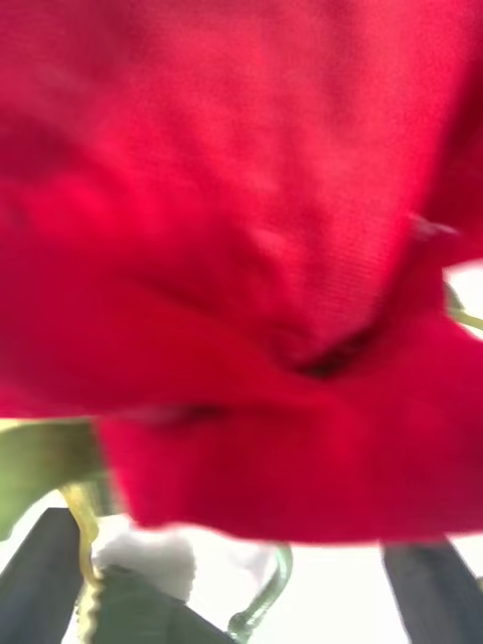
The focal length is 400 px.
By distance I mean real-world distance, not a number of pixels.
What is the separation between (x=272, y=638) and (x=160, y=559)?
0.139ft

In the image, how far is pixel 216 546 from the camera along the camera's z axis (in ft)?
0.36

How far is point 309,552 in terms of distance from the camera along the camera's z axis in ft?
0.36

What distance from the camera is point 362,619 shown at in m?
0.11

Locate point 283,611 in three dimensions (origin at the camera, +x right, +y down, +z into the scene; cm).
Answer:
(1.3, 8.5, 11.4)

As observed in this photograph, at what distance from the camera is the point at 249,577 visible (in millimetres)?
112

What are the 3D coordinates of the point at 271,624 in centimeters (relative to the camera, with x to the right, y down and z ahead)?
(0.9, 8.9, 11.5)

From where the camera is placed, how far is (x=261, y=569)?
112 millimetres

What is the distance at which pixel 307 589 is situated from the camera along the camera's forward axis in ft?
0.37

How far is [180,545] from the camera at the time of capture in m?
0.11

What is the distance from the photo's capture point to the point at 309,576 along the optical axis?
0.11m

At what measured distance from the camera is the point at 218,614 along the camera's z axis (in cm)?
11.5

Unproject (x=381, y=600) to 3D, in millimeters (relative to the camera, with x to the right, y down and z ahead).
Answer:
(41, 80, 112)
